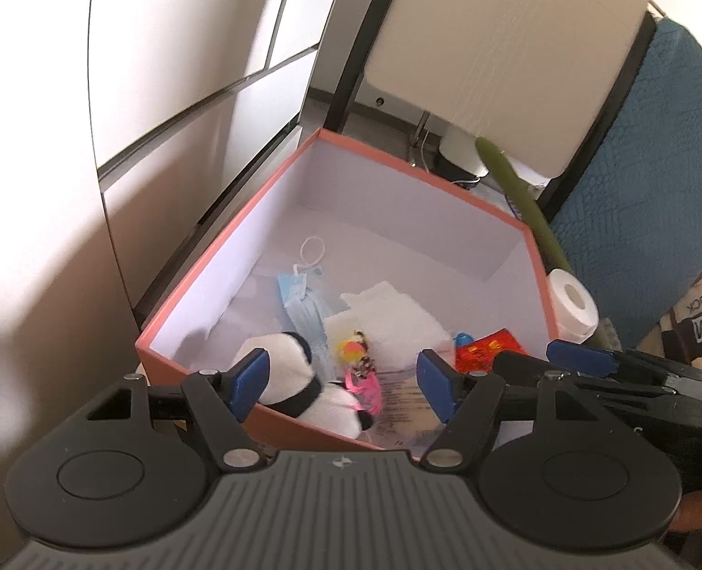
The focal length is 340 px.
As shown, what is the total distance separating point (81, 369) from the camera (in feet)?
0.897

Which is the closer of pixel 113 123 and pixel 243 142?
pixel 113 123

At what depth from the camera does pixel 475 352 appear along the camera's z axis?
1.023 ft

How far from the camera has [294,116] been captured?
79.0 centimetres

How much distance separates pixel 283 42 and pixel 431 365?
0.573m

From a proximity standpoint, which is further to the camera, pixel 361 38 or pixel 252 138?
pixel 252 138

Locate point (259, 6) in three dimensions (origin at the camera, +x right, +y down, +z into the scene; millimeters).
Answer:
(-116, -359, 330)

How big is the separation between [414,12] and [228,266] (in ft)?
1.194

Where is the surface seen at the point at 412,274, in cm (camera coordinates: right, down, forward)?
(7.9, -1.3, 44.0)

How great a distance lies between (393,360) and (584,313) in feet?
0.854

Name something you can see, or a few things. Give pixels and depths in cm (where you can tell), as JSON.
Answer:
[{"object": "panda plush", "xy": [294, 378], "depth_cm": 21.8}, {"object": "clear printed packet", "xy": [405, 405]}, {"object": "toilet paper roll", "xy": [573, 304], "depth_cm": 36.4}, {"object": "red foil wrapper", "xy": [481, 353], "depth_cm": 30.8}, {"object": "pink toy", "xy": [366, 387], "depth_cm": 28.1}, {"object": "blue face mask", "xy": [301, 304], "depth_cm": 32.1}]

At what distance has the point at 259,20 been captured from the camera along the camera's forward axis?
1.166 feet

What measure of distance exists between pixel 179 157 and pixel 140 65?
155 millimetres

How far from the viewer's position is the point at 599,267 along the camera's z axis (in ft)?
1.443

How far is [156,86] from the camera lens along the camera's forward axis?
246 mm

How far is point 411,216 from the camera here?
1.425 feet

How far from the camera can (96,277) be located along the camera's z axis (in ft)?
0.894

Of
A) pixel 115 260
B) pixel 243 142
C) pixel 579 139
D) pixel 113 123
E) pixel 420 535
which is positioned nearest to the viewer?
pixel 420 535
